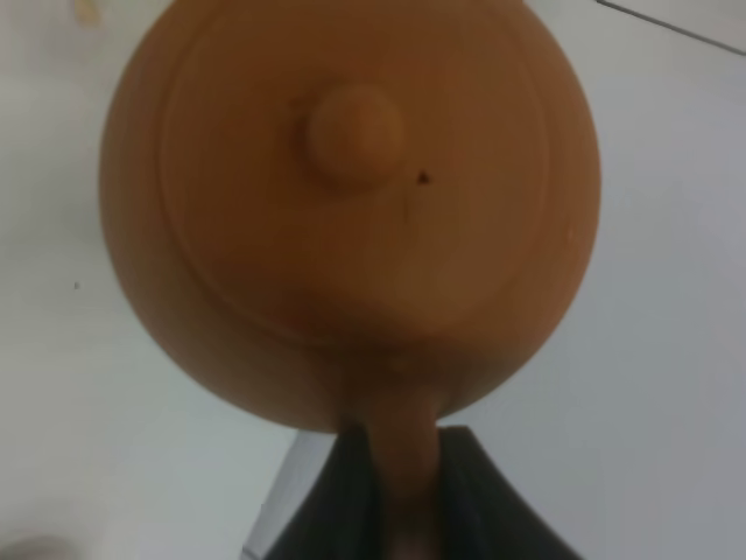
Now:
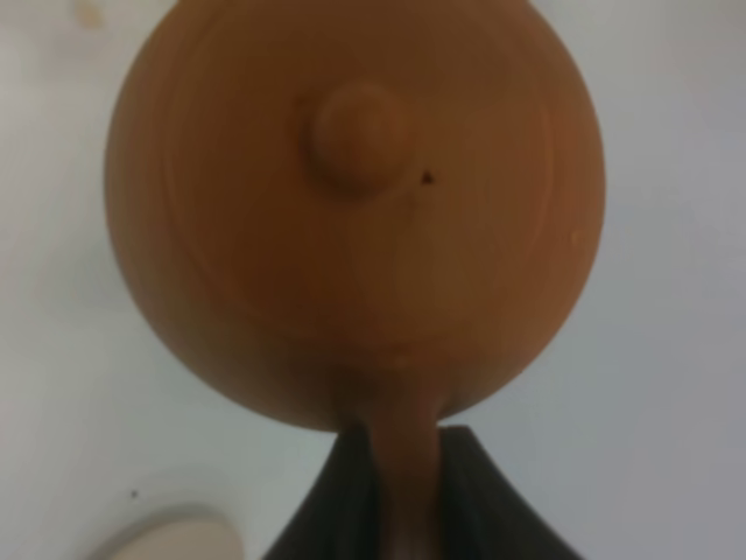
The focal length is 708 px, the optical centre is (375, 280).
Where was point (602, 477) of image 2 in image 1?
hidden
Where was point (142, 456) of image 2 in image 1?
[23, 491]
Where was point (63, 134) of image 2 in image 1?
[33, 136]
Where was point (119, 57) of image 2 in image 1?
[115, 62]
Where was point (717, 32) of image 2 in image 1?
[643, 142]
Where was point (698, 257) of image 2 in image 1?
[586, 343]
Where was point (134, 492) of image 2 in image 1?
[5, 529]
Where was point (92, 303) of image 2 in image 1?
[14, 323]
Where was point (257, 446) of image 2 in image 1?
[140, 481]
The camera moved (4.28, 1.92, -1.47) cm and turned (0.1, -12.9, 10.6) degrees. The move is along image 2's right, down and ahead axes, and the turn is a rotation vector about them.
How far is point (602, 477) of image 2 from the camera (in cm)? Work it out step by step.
Match in image 1: hidden, so can't triangulate
Estimated depth ≈ 42.6 cm
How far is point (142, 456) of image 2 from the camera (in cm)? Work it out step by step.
Match in image 1: (23, 491)
Lens distortion: small
Corrected for the turn = (23, 491) rotated by (-0.1, 12.9, -10.6) degrees = (244, 519)
Parallax in x = 244 − 142 = 102 px
Pixels from centre = 244 − 375 = -131 px
Depth = (focal length × move right − pixels from centre × move ahead) / parallax = (708 × 4.28 − (-131) × (-1.47)) / 102 = (3030.24 − 192.57) / 102 = 2837.67 / 102 = 27.8 cm
